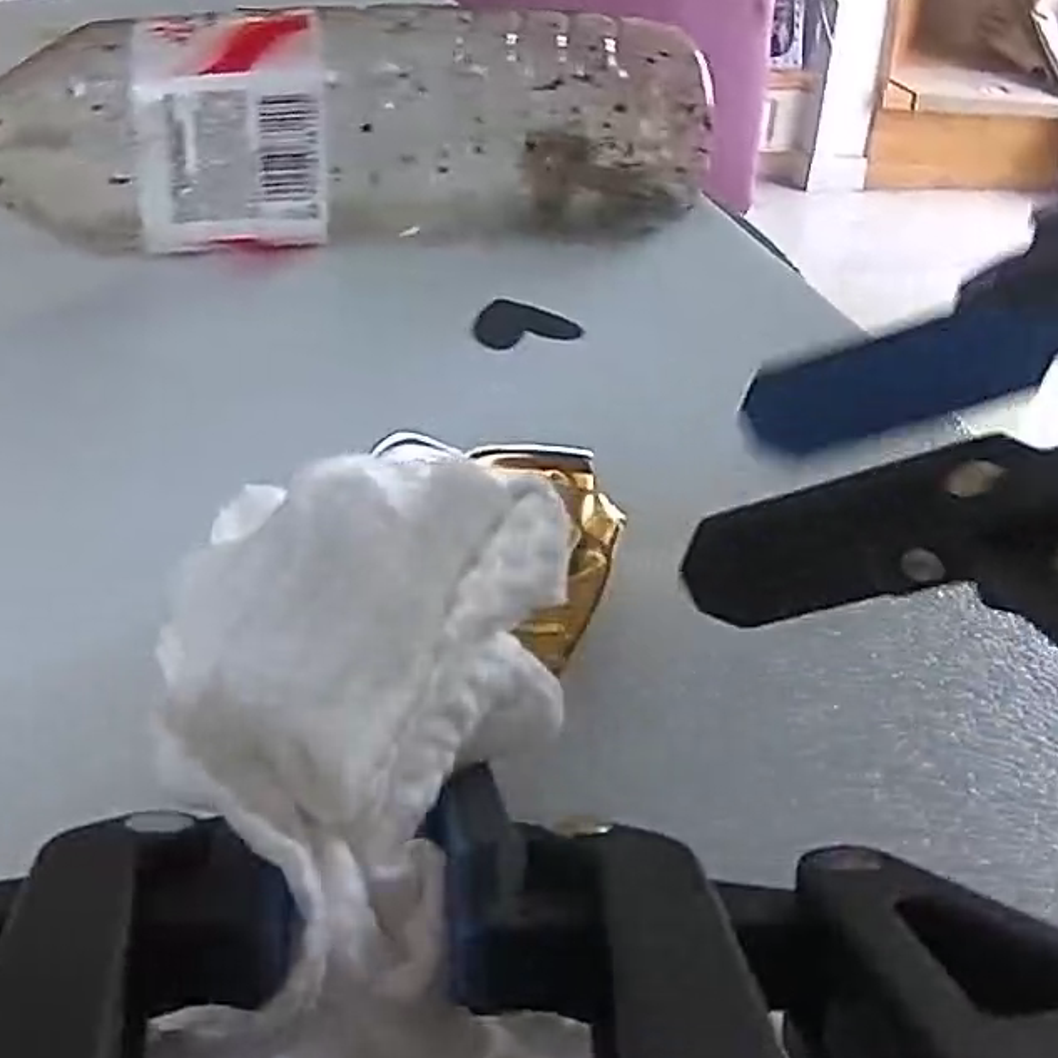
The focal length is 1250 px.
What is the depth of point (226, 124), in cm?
30.0
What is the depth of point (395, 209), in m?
0.32
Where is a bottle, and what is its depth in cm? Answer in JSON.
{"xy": [293, 124], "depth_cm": 30.3}
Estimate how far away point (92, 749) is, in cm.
18.3
